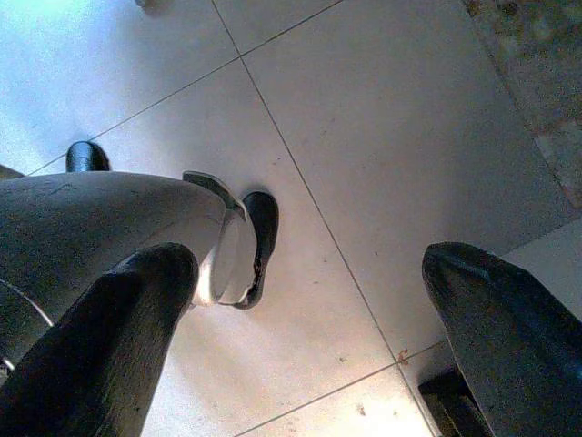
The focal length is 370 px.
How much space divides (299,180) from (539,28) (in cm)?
44.3

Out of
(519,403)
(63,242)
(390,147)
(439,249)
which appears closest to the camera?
(519,403)

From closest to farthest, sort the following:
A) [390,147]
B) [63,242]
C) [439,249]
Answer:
[439,249], [63,242], [390,147]

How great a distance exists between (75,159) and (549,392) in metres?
0.684

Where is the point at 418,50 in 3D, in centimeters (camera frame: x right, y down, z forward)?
(20.5, -26.3, 58.0)

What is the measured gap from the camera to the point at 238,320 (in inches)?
25.14

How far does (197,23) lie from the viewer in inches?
23.36

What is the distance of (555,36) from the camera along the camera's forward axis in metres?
0.568

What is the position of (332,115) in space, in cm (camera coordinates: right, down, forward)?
(6.9, -16.3, 59.5)

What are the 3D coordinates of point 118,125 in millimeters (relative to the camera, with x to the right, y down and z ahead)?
(-291, -153, 620)

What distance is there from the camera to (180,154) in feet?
2.025

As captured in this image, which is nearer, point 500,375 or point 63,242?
point 500,375

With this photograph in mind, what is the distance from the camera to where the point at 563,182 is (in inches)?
22.95

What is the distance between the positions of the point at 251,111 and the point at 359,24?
220 mm

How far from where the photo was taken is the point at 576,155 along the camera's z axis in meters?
0.576

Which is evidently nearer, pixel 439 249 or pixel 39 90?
pixel 439 249

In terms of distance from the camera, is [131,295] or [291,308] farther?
[291,308]

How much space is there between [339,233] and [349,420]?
1.071 ft

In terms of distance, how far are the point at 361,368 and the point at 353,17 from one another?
57.5cm

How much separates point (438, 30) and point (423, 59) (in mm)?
51

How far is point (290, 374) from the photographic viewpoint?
0.638 meters

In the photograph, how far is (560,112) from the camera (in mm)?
575

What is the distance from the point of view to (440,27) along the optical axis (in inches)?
22.72
